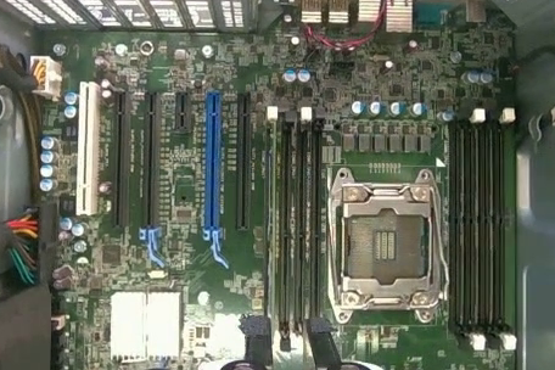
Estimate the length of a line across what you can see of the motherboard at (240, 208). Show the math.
Real size: about 30.8 cm
Opposite edges: (60, 210), (513, 205)
Size in the image = sqrt((513 - 60)^2 + (210 - 205)^2) = 453 px
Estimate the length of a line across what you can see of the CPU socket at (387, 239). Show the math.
Real size: about 8.3 cm
Opposite edges: (387, 184), (387, 308)
Size in the image = 308 - 184 = 124 px
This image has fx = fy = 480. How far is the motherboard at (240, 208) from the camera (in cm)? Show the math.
Depth = focal length * real size / size in the image = 480 * 30.8 / 453 = 32.6 cm
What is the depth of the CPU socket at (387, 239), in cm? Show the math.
Depth = focal length * real size / size in the image = 480 * 8.3 / 124 = 32.1 cm
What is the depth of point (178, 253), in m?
0.324
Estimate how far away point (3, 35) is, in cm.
28.6
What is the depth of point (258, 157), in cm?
32.7
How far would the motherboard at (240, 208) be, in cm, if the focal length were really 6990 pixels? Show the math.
Depth = focal length * real size / size in the image = 6990 * 30.8 / 453 = 475.3 cm
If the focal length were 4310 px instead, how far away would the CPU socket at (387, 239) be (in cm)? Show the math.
Depth = focal length * real size / size in the image = 4310 * 8.3 / 124 = 288.5 cm
